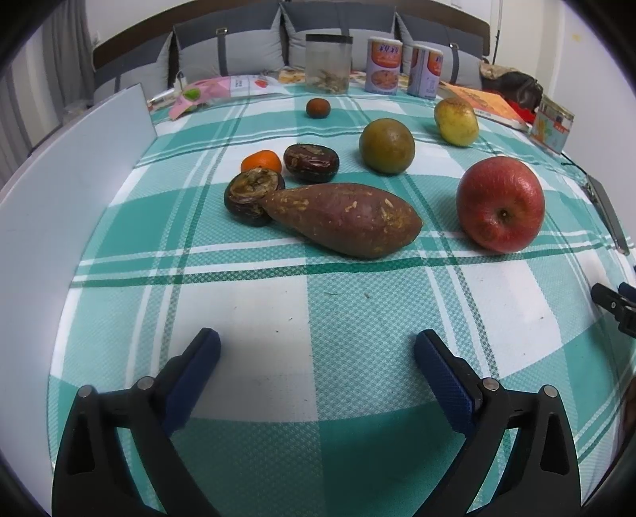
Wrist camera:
Input: For the yellow pear and the red apple, which is farther from the camera?
(A) the yellow pear
(B) the red apple
Output: A
Input: If you stretched a string from the small brown fruit seen at x=318, y=108 straight to the yellow pear seen at x=455, y=121, how long would it be?
(A) 35 millimeters
(B) 77 millimeters
(C) 168 millimeters
Output: C
Input: is the sweet potato thinner than 20 millimeters across
(A) No
(B) Yes
Output: A
Input: how far away is the green checked tablecloth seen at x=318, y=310 from the camera in this shot
(A) 123 millimeters
(B) 179 millimeters
(C) 58 millimeters
(D) 84 millimeters
Output: A
